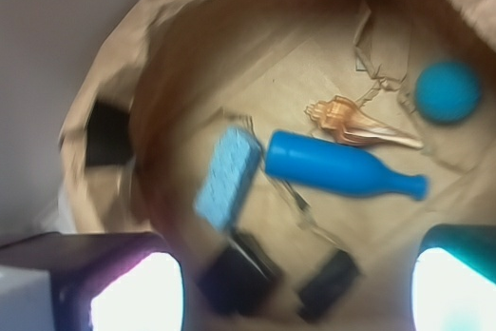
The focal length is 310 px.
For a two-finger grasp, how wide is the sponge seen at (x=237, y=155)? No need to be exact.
3 cm

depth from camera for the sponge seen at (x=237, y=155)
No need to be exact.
22 cm

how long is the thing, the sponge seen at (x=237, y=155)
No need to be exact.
7 cm

